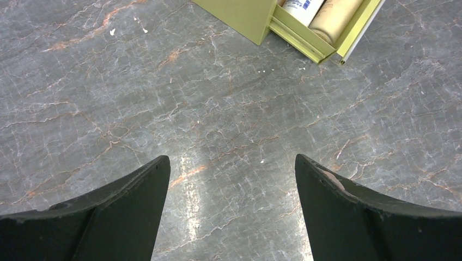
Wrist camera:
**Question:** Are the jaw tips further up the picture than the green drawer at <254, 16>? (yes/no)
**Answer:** no

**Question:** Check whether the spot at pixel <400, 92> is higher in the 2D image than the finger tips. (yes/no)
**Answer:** yes

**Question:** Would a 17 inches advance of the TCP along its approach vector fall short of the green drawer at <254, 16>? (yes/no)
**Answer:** no

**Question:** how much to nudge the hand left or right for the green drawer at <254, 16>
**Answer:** 28 millimeters right

